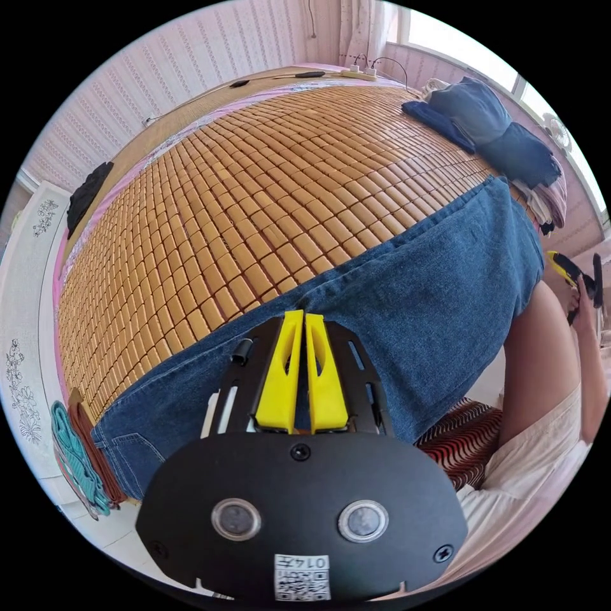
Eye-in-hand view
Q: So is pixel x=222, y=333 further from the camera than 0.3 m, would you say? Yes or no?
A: no
